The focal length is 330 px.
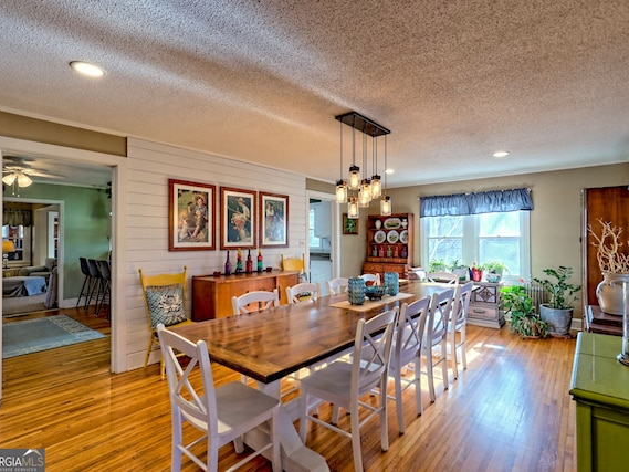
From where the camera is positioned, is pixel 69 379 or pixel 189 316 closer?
pixel 69 379

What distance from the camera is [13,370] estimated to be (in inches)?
139

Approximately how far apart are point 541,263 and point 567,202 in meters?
0.97

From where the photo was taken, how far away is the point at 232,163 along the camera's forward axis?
4.39 meters

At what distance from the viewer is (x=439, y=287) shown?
367cm

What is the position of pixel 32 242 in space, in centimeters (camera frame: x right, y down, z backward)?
(-690, 16, -851)

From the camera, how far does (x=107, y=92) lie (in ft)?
8.02

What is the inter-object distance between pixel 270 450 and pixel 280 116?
2420 mm

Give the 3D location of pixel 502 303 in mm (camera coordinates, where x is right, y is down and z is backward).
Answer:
(2890, 1035, -5009)

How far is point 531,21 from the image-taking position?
4.96ft

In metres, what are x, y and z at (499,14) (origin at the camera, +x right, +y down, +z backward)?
(0.84, -1.00, -1.48)

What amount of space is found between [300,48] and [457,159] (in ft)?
10.4

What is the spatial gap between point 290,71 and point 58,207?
7013 mm

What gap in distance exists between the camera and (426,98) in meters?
2.40

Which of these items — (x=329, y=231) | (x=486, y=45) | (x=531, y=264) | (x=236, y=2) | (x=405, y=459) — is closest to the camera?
(x=236, y=2)

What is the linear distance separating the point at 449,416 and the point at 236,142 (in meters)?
3.23

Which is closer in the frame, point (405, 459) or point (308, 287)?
point (405, 459)

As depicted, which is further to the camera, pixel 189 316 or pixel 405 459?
pixel 189 316

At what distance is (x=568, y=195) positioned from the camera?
4.71 meters

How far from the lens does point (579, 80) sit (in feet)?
6.80

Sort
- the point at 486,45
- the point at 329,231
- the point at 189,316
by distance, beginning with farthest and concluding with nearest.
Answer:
1. the point at 329,231
2. the point at 189,316
3. the point at 486,45

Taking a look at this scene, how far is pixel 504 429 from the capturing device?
2326 mm

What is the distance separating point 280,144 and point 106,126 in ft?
5.37
